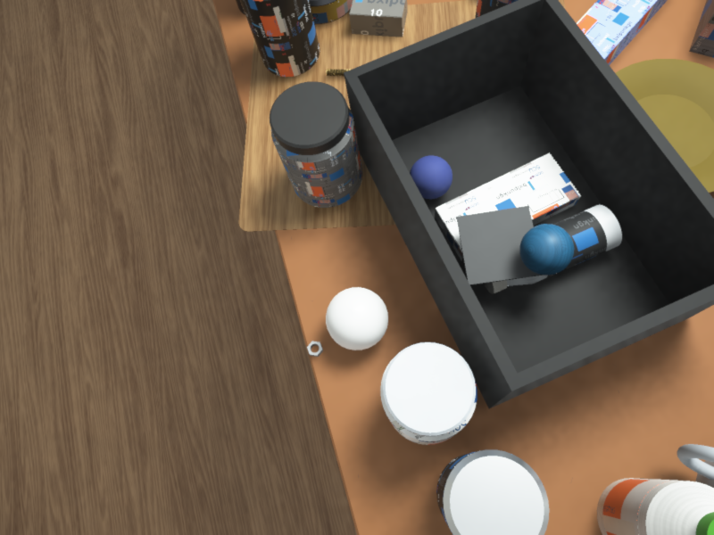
lens-to-tile at (494, 244) distance (millimeters): 475
the ball at (356, 318) camera distance (millimeters): 456
the surface at (72, 1)/the jar at (428, 393) closer to camera: jar at (428, 393)
camera depth of the surface at (131, 148) (millimeters): 1773
the surface at (523, 11) depth (millimeters): 478
the surface at (683, 5) camera range (millimeters): 603
